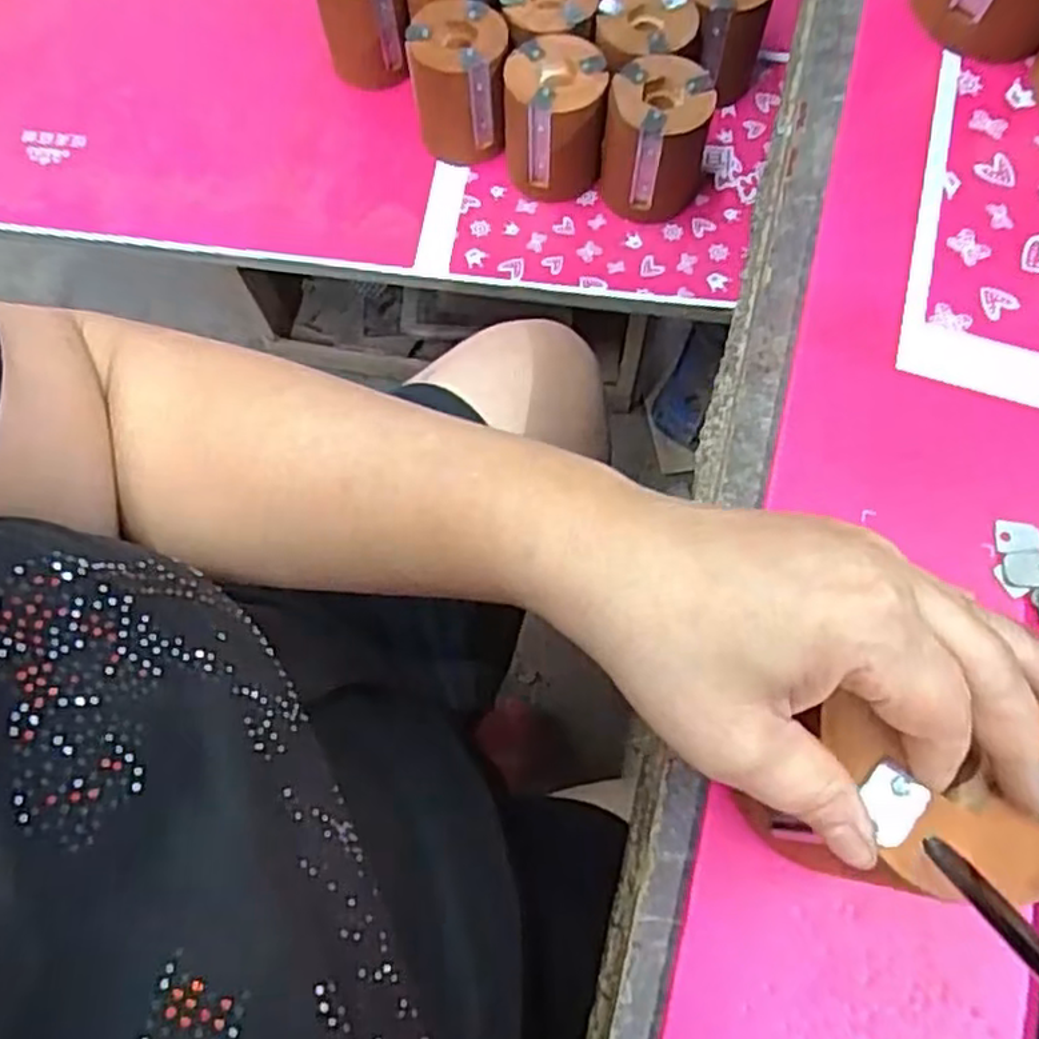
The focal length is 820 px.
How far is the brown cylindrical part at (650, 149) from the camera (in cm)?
66.1
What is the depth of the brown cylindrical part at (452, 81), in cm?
68.7
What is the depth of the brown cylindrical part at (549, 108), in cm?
67.4
